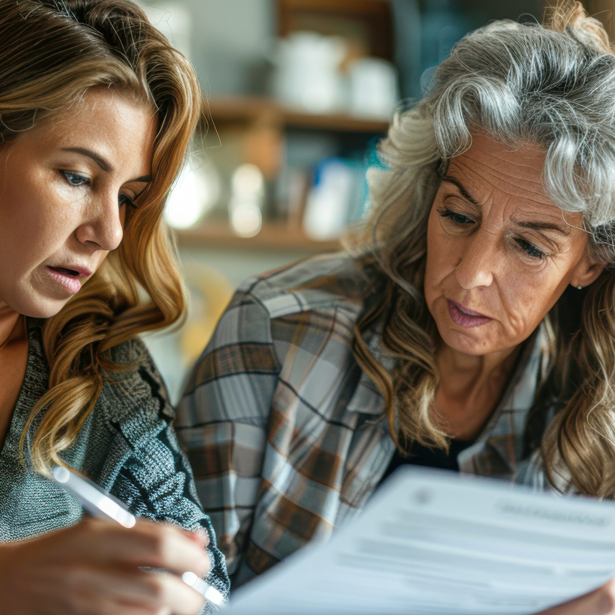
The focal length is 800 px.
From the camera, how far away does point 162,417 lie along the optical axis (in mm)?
1013

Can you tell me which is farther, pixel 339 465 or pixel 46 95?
pixel 339 465

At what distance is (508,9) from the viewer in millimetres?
3467

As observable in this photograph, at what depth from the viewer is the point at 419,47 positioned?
3467mm

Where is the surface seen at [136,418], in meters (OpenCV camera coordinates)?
(-0.21, 0.14, 0.98)

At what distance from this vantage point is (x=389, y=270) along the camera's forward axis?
3.88ft

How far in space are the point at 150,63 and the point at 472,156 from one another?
42 centimetres

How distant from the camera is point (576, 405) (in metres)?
1.14

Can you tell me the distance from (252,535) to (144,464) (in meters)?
0.22

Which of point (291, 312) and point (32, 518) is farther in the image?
point (291, 312)

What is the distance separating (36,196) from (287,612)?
530 mm

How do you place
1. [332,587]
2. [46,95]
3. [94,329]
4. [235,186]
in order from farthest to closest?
[235,186], [94,329], [46,95], [332,587]

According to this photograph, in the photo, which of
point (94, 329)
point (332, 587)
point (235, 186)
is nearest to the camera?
point (332, 587)

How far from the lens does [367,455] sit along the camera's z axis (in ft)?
3.64

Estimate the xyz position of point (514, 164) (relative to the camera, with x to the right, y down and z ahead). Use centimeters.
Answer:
(26, -18, 100)

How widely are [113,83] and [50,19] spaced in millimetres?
101

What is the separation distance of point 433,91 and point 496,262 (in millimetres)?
266

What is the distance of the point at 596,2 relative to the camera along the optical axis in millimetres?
2508

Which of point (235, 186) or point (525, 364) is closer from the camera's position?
point (525, 364)

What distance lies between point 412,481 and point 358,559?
9 cm

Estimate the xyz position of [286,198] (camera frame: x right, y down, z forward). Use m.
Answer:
(-0.09, -0.45, 3.31)

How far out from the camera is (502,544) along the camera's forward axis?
0.56 meters

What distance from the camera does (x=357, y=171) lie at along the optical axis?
3.37m
